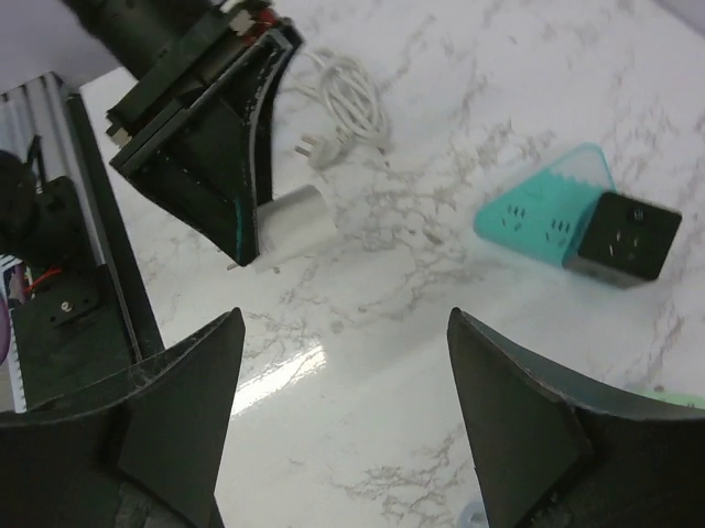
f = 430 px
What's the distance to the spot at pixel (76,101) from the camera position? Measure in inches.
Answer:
24.4
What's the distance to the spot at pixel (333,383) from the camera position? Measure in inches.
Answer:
16.0
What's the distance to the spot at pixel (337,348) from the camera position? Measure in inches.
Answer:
16.5
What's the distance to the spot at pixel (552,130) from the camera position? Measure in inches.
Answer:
18.9
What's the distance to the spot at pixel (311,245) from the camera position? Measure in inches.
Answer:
10.4
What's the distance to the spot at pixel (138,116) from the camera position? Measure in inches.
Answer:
7.9
